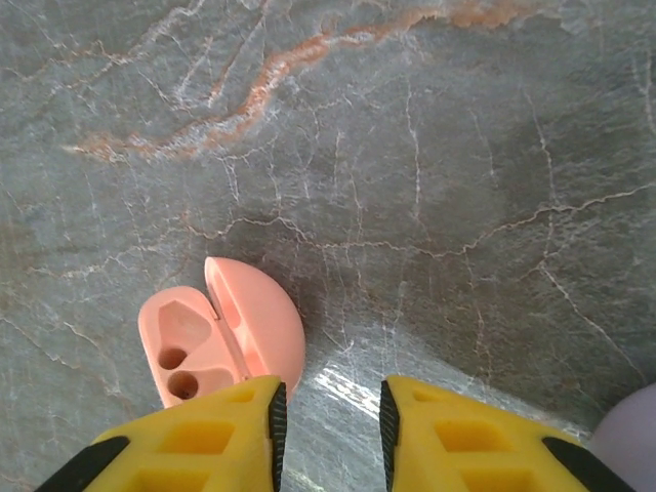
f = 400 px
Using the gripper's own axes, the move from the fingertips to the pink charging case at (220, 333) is 0.031 metres left, 0.002 metres up and 0.019 metres forward.
